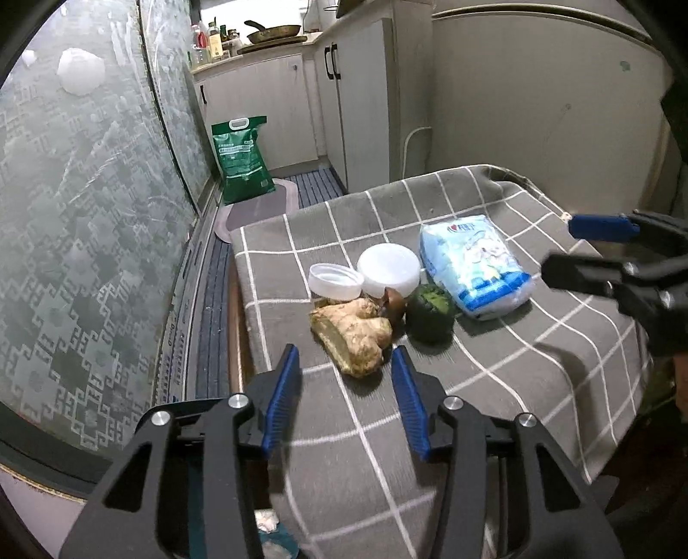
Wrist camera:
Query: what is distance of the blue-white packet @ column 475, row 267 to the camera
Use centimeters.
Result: About 14.0 cm.
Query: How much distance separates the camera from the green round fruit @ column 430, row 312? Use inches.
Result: The green round fruit @ column 430, row 312 sits about 4.8 in away.
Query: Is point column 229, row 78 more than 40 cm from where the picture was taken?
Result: yes
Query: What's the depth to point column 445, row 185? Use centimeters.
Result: Somewhere near 19.9 cm.
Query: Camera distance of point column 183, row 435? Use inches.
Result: Around 2.4 in.
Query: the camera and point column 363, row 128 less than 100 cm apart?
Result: yes
